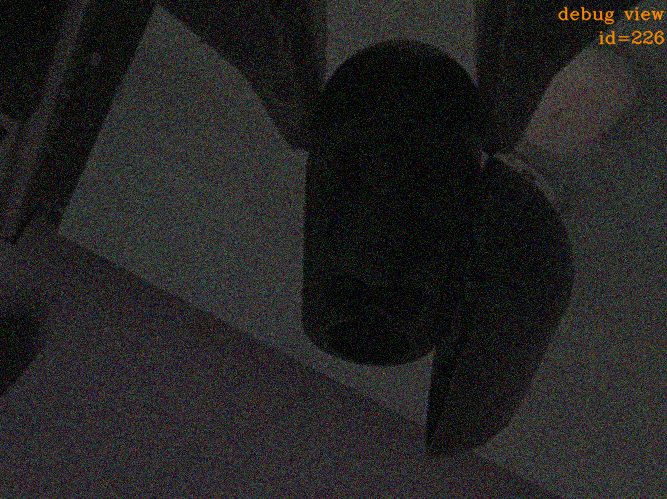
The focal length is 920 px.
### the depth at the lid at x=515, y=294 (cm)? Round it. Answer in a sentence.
It's about 11 cm away.

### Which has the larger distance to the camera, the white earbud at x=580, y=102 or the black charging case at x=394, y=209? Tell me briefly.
the white earbud

